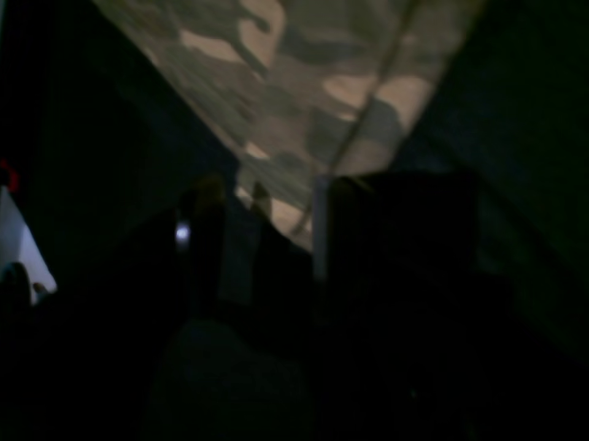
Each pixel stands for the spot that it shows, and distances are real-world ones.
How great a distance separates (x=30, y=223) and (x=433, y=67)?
1.476 feet

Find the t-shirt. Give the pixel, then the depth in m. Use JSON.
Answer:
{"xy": [306, 92], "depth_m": 0.135}

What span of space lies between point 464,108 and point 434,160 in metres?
0.018

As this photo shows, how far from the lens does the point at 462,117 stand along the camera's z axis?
0.109 meters

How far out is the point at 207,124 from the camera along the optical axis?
179mm

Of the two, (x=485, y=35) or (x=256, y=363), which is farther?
(x=256, y=363)

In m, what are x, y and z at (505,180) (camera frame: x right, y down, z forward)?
(0.064, -0.012, 0.104)

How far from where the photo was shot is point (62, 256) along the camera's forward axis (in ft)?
1.082

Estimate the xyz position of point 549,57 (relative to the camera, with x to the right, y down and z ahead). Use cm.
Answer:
(7.0, -4.5, 9.5)

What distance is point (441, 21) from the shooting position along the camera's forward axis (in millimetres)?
105

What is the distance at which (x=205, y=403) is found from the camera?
205mm

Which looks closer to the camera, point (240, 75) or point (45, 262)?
point (240, 75)

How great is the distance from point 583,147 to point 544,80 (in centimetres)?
2.1

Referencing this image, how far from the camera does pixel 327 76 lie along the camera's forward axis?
12.8 centimetres

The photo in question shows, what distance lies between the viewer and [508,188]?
0.104 meters

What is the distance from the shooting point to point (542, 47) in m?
0.096

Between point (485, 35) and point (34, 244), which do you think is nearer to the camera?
point (485, 35)

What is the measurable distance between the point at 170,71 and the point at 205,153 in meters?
0.058
